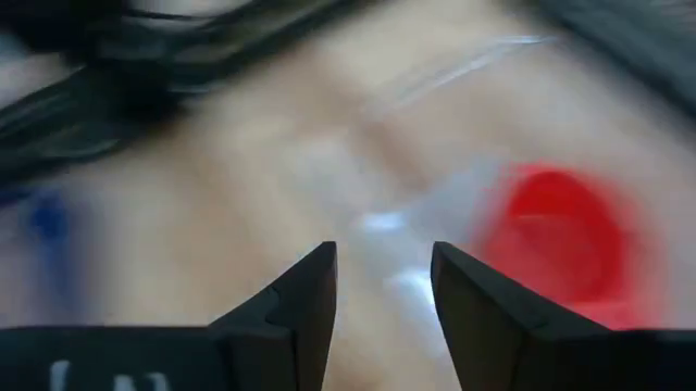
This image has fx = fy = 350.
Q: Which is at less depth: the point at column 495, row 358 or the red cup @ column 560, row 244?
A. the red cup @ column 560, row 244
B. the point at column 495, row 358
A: B
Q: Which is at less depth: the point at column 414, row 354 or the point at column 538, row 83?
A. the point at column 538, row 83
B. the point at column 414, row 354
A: B
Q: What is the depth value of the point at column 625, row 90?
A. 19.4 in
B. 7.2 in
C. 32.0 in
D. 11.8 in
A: D
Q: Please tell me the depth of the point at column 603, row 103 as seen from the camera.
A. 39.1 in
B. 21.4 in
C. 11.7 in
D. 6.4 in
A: C
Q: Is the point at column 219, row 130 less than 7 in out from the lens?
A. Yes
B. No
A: B
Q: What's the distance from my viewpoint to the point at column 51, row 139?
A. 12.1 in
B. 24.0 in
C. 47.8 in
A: A
